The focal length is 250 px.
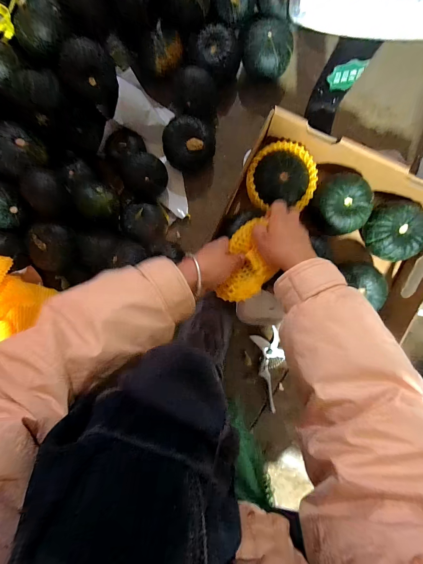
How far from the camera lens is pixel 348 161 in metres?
0.410

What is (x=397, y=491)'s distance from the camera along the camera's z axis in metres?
0.194

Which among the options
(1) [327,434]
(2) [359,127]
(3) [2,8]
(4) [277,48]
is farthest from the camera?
(2) [359,127]

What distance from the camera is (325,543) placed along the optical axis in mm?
205

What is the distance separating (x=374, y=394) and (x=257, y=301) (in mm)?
267

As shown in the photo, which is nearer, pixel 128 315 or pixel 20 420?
pixel 20 420

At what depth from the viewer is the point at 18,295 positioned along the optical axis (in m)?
0.464

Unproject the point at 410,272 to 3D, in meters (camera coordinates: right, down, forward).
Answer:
(0.348, -0.017, 0.440)

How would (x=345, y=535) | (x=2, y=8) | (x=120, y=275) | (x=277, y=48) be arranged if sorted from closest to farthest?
(x=345, y=535) → (x=120, y=275) → (x=2, y=8) → (x=277, y=48)

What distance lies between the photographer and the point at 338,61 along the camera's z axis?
377 mm

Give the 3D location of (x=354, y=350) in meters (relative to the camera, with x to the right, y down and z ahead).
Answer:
(0.137, 0.066, 0.242)

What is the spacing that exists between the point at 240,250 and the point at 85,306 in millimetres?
230

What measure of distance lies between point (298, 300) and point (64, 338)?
0.248 meters

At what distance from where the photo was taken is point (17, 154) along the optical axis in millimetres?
446

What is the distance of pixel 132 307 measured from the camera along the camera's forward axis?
10.53 inches

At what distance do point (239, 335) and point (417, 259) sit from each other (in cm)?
36.8

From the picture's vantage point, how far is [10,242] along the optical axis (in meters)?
0.470

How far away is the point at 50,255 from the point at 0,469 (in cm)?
39.3

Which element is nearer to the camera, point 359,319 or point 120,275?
point 359,319

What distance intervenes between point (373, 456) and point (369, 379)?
0.061 m

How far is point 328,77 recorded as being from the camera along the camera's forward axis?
0.400 metres

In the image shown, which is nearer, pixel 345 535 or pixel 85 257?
pixel 345 535

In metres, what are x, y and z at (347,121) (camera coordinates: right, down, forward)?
(0.304, -0.359, 0.563)
